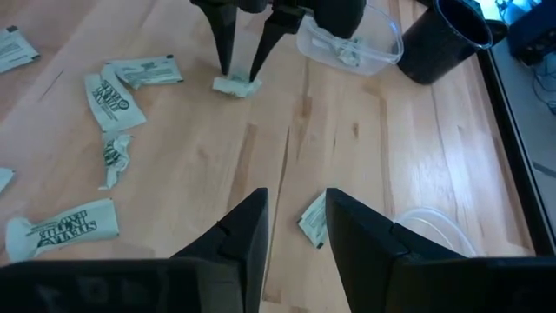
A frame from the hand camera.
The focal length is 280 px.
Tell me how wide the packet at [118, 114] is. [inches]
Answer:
1.3 in
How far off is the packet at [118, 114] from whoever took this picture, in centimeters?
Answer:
23.7 cm
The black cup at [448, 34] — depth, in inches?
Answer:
14.0 in
